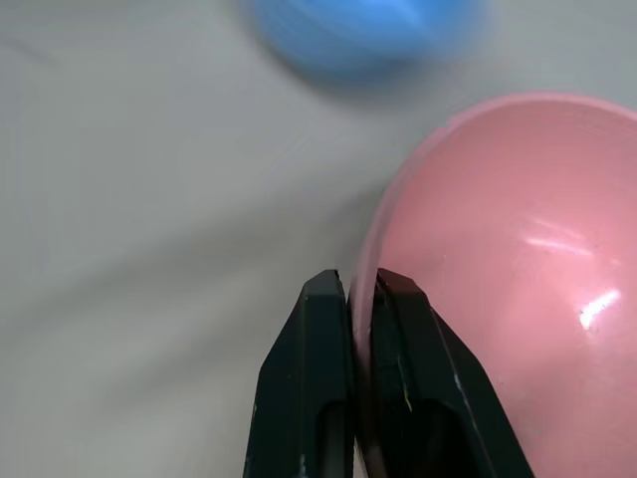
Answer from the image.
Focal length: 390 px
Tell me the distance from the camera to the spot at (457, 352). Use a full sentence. In this image, the depth of the spot at (457, 352) is roughly 6.6cm.
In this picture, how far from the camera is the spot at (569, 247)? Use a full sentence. Relative to the camera, the spot at (569, 247) sits at a depth of 14.1cm.
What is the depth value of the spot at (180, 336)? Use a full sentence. The scene depth at the spot at (180, 336) is 15.4cm.
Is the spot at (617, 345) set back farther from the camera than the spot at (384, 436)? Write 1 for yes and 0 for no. 1
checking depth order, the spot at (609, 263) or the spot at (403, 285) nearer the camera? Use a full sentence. Weighing the spot at (609, 263) against the spot at (403, 285) for camera distance, the nearer is the spot at (403, 285).
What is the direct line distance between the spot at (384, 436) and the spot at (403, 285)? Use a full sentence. As the crow flies, the spot at (384, 436) to the spot at (403, 285) is 2.7cm.
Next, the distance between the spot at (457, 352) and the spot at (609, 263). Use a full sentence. The distance separating the spot at (457, 352) and the spot at (609, 263) is roughly 11.2cm.
